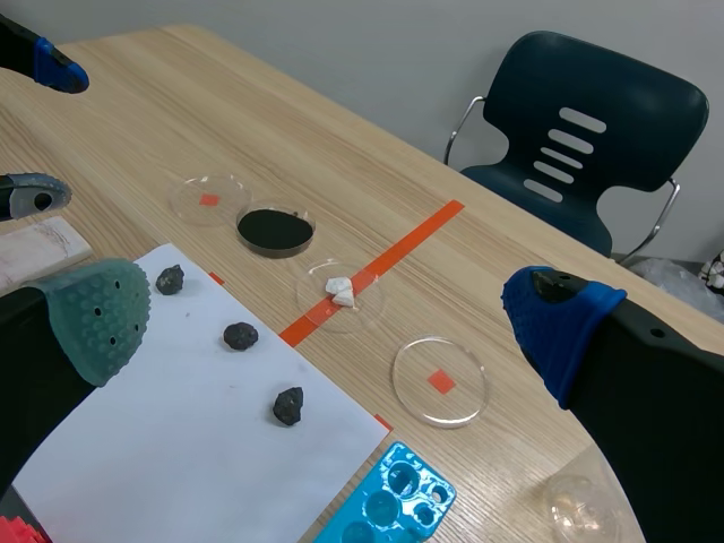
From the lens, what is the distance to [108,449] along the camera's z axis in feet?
1.051

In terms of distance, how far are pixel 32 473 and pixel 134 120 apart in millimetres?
467

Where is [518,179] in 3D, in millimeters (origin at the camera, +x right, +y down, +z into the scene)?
(401, -242, 1186)

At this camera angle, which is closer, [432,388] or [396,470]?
[396,470]

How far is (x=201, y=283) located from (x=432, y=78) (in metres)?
0.943

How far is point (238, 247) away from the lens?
47.5 cm

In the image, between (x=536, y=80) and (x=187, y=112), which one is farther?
(x=536, y=80)

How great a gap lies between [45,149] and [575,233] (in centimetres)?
106.6

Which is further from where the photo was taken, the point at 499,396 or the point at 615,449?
the point at 499,396

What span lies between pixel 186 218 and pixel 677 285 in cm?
163.6

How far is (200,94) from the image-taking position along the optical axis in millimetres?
675

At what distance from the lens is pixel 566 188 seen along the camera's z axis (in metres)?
1.149

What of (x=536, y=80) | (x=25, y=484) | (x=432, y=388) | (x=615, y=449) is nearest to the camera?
(x=615, y=449)

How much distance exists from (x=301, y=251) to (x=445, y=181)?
252mm

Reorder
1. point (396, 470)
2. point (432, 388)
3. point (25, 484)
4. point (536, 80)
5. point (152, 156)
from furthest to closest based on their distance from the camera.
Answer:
1. point (536, 80)
2. point (152, 156)
3. point (432, 388)
4. point (25, 484)
5. point (396, 470)

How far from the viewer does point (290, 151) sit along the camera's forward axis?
2.010 ft

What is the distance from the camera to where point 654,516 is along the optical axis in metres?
0.074

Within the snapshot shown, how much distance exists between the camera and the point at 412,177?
618 mm

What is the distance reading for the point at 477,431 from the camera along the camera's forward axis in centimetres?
37.8

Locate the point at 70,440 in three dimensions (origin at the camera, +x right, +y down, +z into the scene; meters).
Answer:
(-0.219, 0.126, 0.320)

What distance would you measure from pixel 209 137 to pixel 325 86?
27.28 inches

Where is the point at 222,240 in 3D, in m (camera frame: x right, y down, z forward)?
(-0.159, -0.031, 0.478)

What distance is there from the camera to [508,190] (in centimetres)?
116.8
